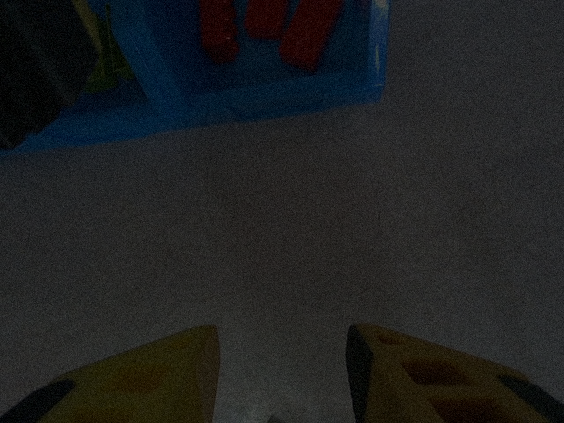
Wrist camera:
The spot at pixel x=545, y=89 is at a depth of 266mm.
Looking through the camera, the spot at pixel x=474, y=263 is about 268mm away.
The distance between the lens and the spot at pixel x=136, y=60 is 220mm.
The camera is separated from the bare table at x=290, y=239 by 295mm.
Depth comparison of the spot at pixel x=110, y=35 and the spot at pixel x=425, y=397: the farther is the spot at pixel x=110, y=35.
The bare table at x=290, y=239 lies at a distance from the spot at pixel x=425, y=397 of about 238mm.
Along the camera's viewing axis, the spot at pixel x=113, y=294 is 321mm out.
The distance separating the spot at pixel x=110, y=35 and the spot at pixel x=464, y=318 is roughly 382mm.
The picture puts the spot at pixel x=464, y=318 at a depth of 268mm.
